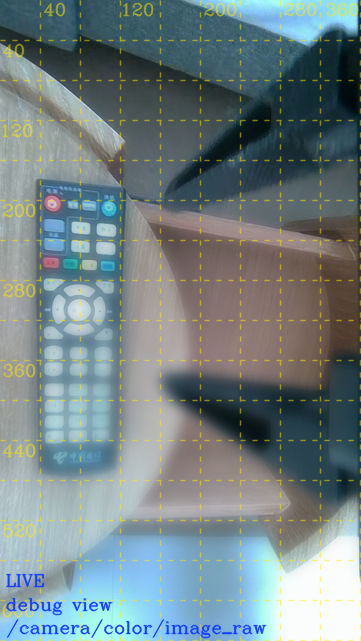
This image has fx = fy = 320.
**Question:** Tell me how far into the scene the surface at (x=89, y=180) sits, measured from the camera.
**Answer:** Maybe 196 millimetres.

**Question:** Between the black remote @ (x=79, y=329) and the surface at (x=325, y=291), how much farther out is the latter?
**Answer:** My estimate is 154 millimetres.

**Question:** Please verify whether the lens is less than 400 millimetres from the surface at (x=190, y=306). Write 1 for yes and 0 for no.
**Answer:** 1

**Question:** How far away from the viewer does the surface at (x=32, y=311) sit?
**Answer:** Roughly 208 millimetres.

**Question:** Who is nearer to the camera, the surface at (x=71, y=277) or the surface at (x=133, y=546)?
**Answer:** The surface at (x=71, y=277) is the nearer one.

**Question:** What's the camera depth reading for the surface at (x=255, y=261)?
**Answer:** 328 millimetres from the camera.

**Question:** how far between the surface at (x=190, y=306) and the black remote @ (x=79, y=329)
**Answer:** 149 millimetres or so.

